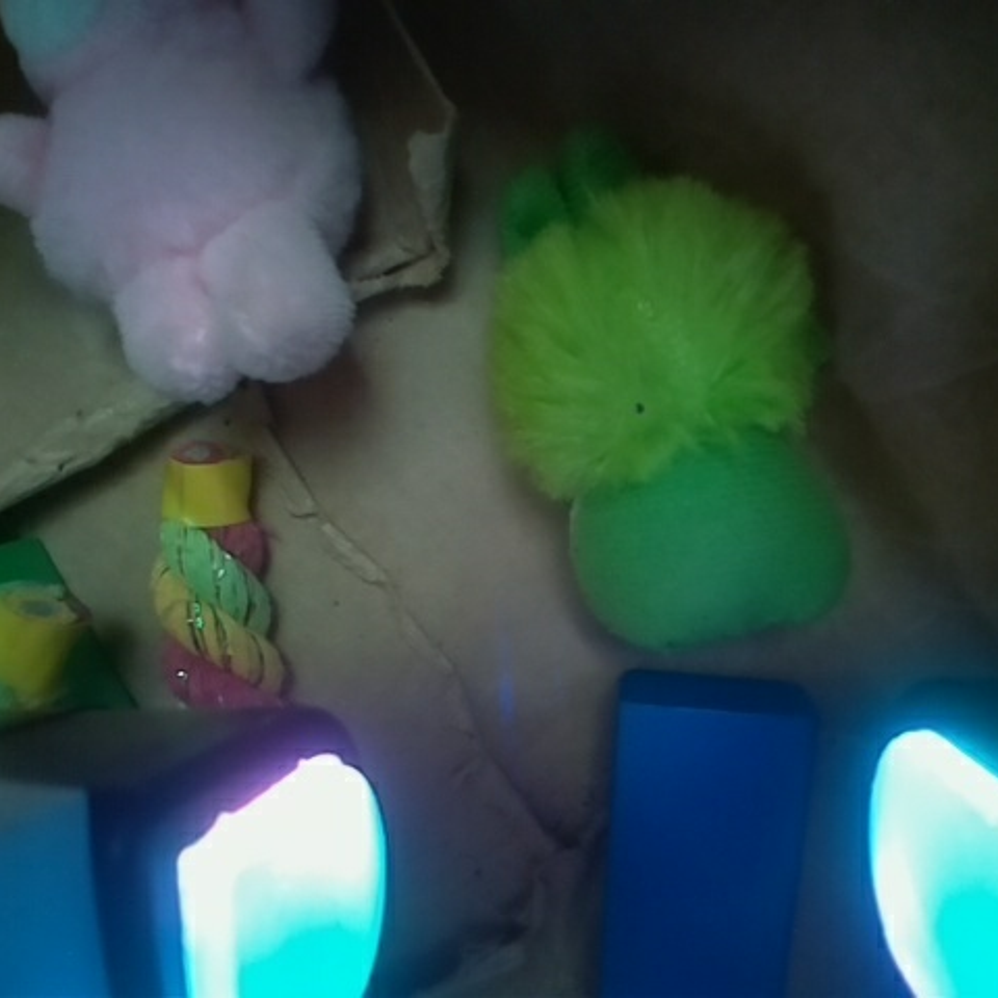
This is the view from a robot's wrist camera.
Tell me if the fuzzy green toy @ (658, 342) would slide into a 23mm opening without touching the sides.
no
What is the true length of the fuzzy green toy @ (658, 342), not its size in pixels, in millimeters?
At full length, the fuzzy green toy @ (658, 342) measures close to 68mm.
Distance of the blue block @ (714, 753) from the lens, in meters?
The blue block @ (714, 753) sits 0.106m from the camera.
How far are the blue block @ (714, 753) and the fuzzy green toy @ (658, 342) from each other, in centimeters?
The real-world distance between the blue block @ (714, 753) and the fuzzy green toy @ (658, 342) is approximately 6.3cm.
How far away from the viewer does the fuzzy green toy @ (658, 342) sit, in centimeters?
The fuzzy green toy @ (658, 342) sits 9.2cm from the camera.
